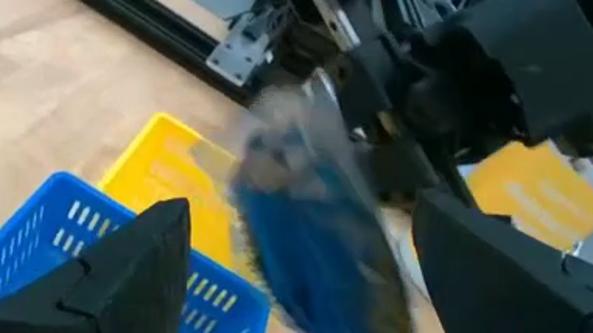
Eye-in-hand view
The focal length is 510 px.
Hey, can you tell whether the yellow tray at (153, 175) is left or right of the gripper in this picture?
left
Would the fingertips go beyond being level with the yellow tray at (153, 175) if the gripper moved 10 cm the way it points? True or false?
false
